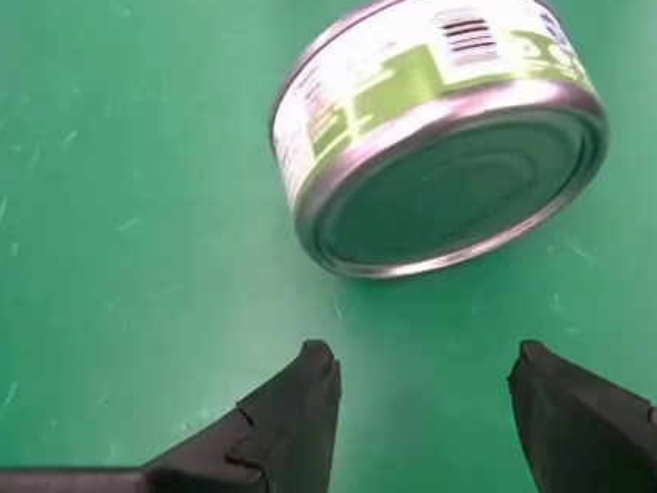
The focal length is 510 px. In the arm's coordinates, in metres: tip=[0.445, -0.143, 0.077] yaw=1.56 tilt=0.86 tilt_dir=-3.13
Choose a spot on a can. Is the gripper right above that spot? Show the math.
Can: at (439, 123)
Where the gripper would land: (414, 424)
Gap right in the image ≈ 0.004 m
Gap up in the image ≈ 0.039 m
Image right, in the arm's axes = (cos(yaw), sin(yaw)) = (cos(1.56), sin(1.56)) = (0.011, 1.000)
Image up, in the arm's axes = (-sin(yaw), cos(yaw)) = (-1.000, 0.011)
Move = gap right × image right + gap up × image up = 0.004 × (0.011, 1.000) + 0.039 × (-1.000, 0.011) = (-0.039, 0.004) m
Goal = tip + move = (0.445, -0.143) + (-0.039, 0.004) = (0.406, -0.139) m
Distance to move = √((-0.039)² + 0.004²) = 0.039 m
Lined up (within 0.02 m)? 0.039 ≥ 0.02, so no
